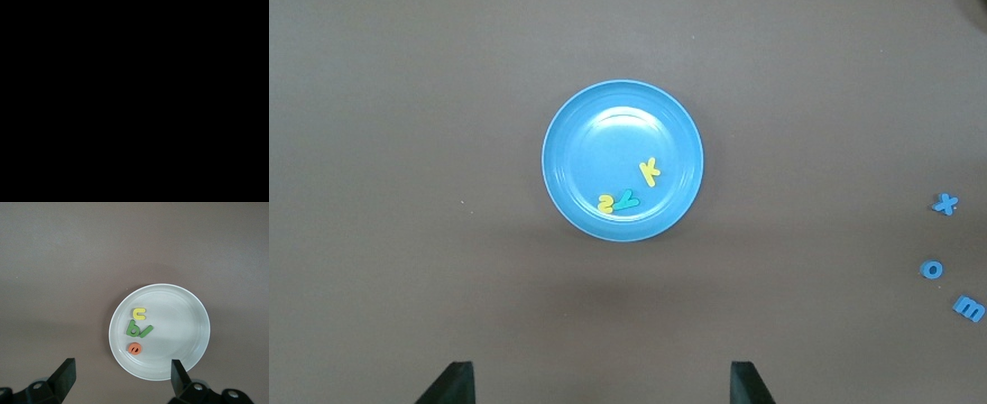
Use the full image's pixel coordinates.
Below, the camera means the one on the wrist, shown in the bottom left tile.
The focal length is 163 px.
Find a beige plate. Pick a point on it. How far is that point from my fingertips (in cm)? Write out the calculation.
Where the fingertips would meet: pixel (124, 362), depth ≈ 16.4 cm
Beige plate: pixel (180, 324), depth ≈ 33.7 cm
Forward = object depth - fingertip depth = 33.7 - 16.4 = 17.3 cm
Right of the fingertips ≈ 10.5 cm
Down from the fingertips ≈ -1.7 cm
Distance = √(forward² + right² + down²) = √(17.3² + 10.5² + (-1.7)²) = 20.3 cm
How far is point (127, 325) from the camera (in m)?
0.331
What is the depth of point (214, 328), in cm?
34.6
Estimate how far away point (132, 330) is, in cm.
33.4
